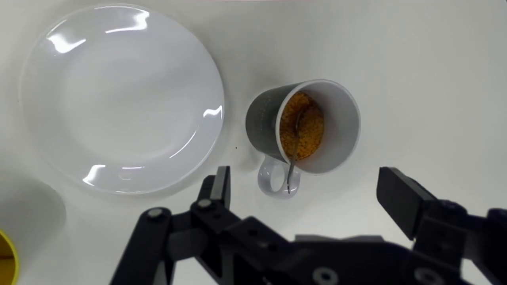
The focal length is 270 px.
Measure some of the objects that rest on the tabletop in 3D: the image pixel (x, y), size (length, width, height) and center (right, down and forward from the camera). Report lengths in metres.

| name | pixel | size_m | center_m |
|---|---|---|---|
| gray mug | [341, 111] | [0.133, 0.092, 0.093] | [0.038, 0.002, 0.297] |

